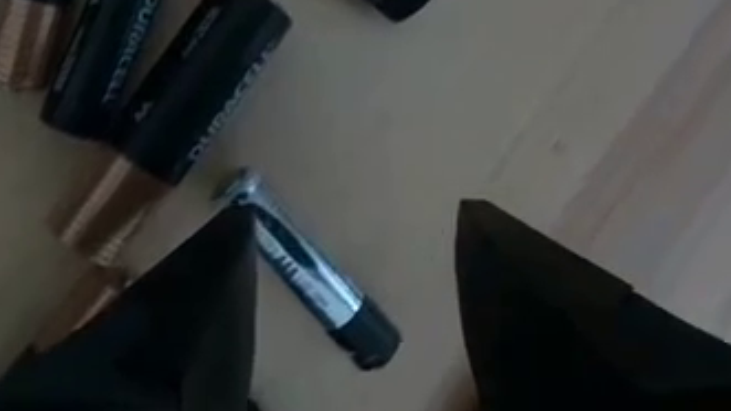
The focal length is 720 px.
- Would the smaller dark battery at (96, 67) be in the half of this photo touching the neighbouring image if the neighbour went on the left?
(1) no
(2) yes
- (2)
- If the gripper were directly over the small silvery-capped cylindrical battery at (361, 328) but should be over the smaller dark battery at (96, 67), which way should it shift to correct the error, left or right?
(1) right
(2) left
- (2)
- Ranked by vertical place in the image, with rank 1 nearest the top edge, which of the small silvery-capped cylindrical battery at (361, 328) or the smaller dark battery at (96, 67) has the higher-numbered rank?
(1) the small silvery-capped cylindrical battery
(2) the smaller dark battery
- (1)
